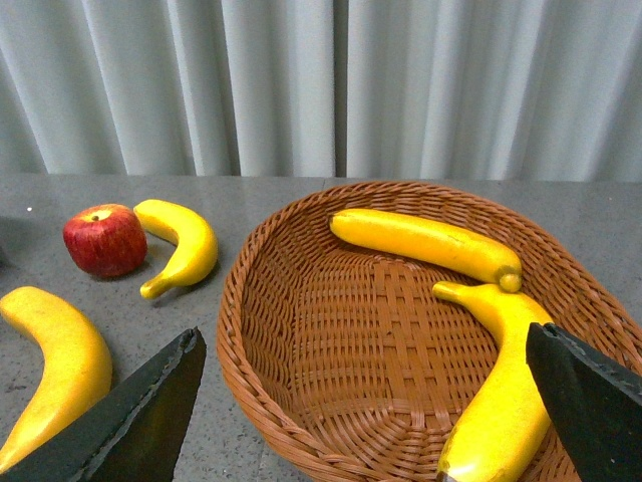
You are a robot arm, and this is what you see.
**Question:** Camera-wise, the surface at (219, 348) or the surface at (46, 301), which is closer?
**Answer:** The surface at (219, 348).

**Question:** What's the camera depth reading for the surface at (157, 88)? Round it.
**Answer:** 61 cm.

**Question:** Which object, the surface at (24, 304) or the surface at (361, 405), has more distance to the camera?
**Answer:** The surface at (24, 304).

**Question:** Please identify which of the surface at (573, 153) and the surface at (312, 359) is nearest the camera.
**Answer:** The surface at (312, 359).

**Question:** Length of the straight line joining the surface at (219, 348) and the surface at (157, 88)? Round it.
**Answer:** 53 cm.

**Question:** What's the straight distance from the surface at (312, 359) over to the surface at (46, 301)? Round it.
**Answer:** 22 cm.

